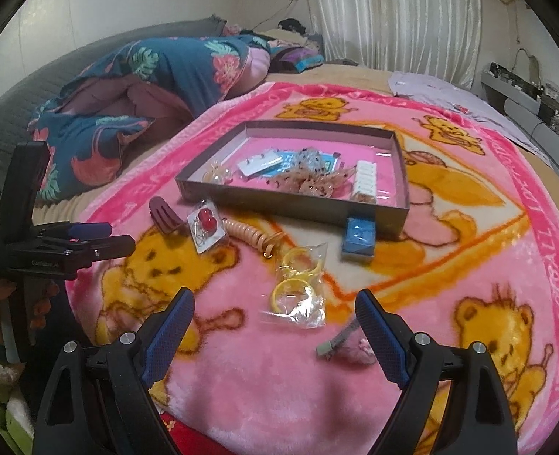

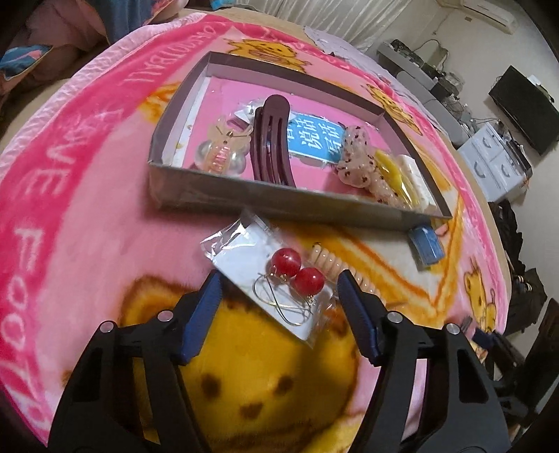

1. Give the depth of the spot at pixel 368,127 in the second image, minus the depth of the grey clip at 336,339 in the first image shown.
0.172 m
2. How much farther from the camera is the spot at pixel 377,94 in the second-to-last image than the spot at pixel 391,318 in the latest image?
0.547 m
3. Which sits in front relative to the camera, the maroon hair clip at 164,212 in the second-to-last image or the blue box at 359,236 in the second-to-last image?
the blue box
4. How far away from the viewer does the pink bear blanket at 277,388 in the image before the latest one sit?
0.139 m
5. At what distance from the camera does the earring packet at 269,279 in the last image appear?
0.115 m
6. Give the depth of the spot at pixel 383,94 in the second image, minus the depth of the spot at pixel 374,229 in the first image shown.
0.321 m
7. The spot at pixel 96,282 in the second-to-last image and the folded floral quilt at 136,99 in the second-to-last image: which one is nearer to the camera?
the spot at pixel 96,282 in the second-to-last image
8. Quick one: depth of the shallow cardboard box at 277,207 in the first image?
0.260 m
